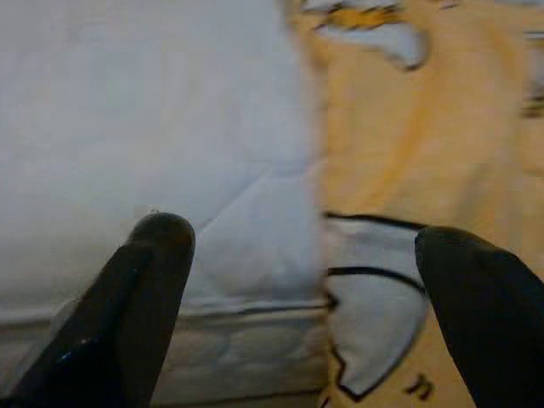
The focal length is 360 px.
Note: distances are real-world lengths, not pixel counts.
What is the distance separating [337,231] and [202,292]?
0.111 metres

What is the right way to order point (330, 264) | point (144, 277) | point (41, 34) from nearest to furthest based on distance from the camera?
point (144, 277) → point (330, 264) → point (41, 34)

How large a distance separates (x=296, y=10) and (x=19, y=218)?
15.88 inches

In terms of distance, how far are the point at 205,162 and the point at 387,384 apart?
0.237m

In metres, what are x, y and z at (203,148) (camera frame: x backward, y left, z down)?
(-0.286, 0.055, -0.044)

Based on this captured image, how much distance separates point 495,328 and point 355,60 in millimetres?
326

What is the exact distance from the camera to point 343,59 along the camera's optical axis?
0.344 meters

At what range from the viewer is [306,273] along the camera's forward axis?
25.9 cm

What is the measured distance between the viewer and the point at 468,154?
0.284 meters

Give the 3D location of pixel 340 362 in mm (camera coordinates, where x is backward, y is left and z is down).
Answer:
(-283, -56, 128)

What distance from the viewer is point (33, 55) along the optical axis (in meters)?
0.356

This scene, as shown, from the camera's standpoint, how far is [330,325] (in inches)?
10.71

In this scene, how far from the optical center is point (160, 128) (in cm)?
29.7

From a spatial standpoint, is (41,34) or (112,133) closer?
(112,133)

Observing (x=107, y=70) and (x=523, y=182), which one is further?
(x=107, y=70)

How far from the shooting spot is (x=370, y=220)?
0.259 meters

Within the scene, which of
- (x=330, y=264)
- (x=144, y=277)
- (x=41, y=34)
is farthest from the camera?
(x=41, y=34)

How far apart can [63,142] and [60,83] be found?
86 mm

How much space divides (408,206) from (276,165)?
106 mm

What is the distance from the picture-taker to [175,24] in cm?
42.6

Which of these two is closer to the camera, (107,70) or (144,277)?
(144,277)

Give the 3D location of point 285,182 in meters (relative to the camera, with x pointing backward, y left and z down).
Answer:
(-0.277, -0.010, -0.016)

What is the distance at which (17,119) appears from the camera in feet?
0.957
